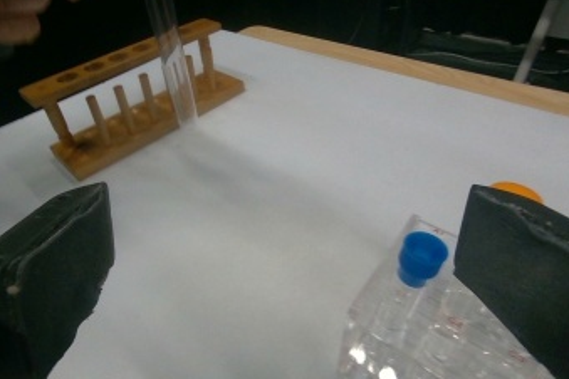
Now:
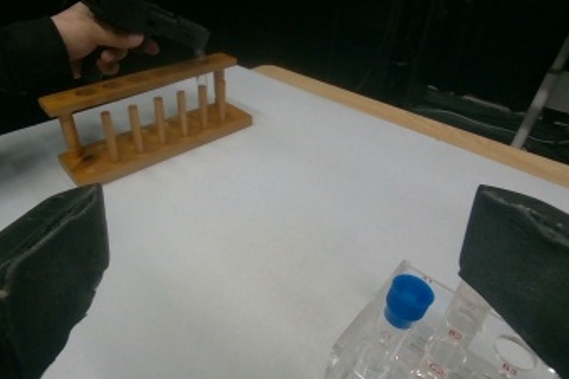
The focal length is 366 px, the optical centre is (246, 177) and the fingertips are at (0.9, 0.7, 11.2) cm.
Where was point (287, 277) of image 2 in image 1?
[296, 243]
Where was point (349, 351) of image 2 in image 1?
[365, 313]
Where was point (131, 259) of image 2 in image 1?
[137, 242]
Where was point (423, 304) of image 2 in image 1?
[437, 261]
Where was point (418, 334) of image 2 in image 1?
[434, 287]
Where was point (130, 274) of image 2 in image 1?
[137, 257]
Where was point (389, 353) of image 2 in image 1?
[406, 312]
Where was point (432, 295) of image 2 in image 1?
[445, 250]
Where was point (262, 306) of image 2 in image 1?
[273, 275]
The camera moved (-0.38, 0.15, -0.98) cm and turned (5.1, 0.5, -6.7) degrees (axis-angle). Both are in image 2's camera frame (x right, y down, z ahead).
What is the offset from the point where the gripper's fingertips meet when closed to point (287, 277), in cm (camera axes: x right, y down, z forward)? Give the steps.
Same point in image 1: (296, 243)
Lens distortion: small
Corrected for the turn = (296, 243) rotated by (-5.1, -0.5, 6.7) degrees = (284, 282)
Disparity in y = 282 − 277 = 5 px, too small to triangulate
Estimated depth ≈ 29.6 cm
Right of the camera = (x − centre x) × depth / focal length = (287 − 246) × 29.6 / 366 = 3.3 cm
Down from the camera = (y − centre y) × depth / focal length = (277 − 177) × 29.6 / 366 = 8.1 cm
Offset = (right, down, depth) − fingertips = (3.3, 8.1, 29.6) − (0.9, 0.7, 11.2) = (2.4, 7.4, 18.4) cm
Is that point where the fingertips would close? no
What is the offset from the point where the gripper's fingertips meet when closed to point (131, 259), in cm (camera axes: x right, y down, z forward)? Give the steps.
Same point in image 1: (137, 242)
Lens distortion: small
Corrected for the turn = (137, 242) rotated by (-5.1, -0.5, 6.7) degrees = (123, 263)
Disparity in x = 123 − 131 = -8 px, too small to triangulate
Estimated depth ≈ 30.9 cm
Right of the camera = (x − centre x) × depth / focal length = (131 − 246) × 30.9 / 366 = -9.7 cm
Down from the camera = (y − centre y) × depth / focal length = (259 − 177) × 30.9 / 366 = 6.9 cm
Offset = (right, down, depth) − fingertips = (-9.7, 6.9, 30.9) − (0.9, 0.7, 11.2) = (-10.6, 6.2, 19.7) cm
Is that point where the fingertips would close? no
